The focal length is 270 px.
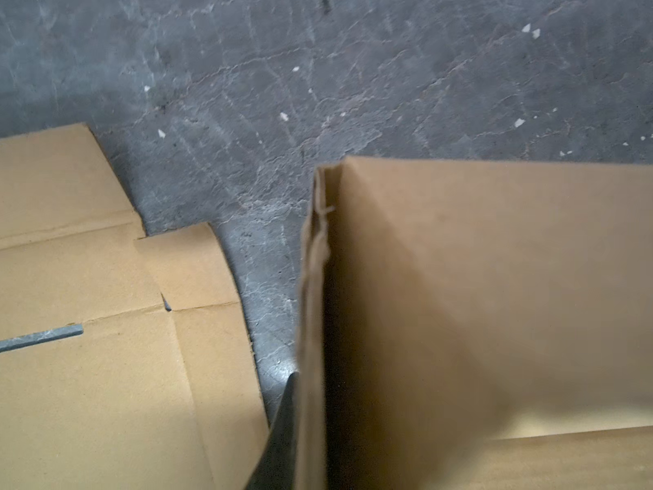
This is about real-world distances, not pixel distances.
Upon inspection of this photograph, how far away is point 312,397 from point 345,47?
6.79 inches

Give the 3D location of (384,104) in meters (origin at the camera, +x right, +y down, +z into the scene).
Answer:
(0.036, -0.082, 0.169)

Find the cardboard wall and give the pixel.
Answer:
(316, 297)

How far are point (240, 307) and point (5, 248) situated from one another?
0.14 meters

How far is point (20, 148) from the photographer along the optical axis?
12.3 centimetres

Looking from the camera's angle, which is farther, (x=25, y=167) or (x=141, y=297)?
(x=141, y=297)

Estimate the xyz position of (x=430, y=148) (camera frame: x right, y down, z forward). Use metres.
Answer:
(0.066, -0.059, 0.178)

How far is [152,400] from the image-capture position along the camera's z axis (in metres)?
0.18

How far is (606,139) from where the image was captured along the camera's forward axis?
0.19m

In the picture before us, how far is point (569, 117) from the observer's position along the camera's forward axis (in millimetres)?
188

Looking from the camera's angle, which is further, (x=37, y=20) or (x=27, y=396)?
(x=27, y=396)

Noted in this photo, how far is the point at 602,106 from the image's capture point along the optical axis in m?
0.19

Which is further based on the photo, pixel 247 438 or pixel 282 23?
pixel 247 438

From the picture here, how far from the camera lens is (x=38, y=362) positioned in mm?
163

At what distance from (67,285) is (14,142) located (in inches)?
3.05

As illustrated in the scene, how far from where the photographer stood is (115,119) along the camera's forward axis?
149 mm

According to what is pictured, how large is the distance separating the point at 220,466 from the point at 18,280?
0.17 meters

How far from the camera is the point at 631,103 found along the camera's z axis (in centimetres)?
19.3
